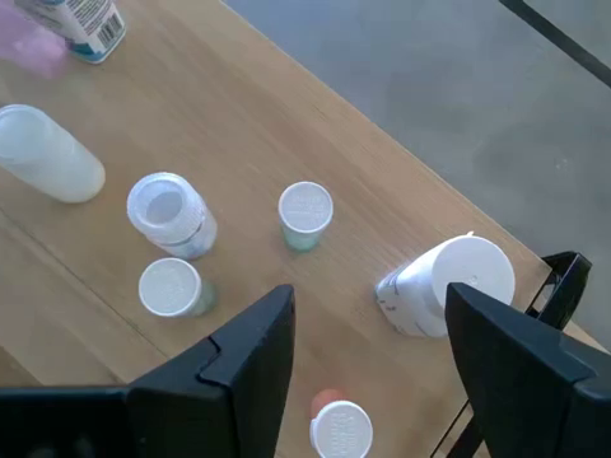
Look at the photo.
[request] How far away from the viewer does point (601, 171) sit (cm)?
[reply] 134.1 cm
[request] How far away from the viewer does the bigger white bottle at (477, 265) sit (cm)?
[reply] 17.5 cm
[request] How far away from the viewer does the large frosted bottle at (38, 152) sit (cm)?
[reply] 20.4 cm
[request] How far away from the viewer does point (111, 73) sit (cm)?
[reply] 27.6 cm
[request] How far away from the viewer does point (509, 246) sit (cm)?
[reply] 26.5 cm
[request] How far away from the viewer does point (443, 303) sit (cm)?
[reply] 17.0 cm
